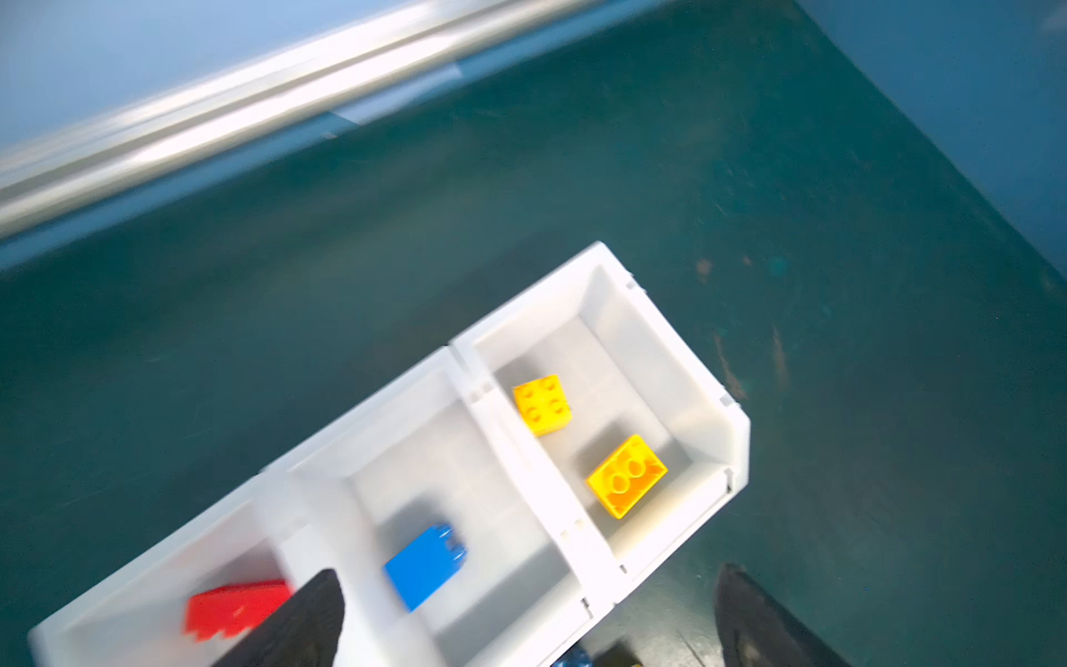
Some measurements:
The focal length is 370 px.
Q1. The arm sets a ruler down so it separates the red brick at <237, 608> from the blue brick at <427, 566>. Which side of the ruler is the red brick at <237, 608> on in the image, right or left?
A1. Left

Q2. Suppose the blue brick at <427, 566> is to be moved into the red brick at <237, 608>'s column of the photo. Is the needed shift toward the right?
A2. No

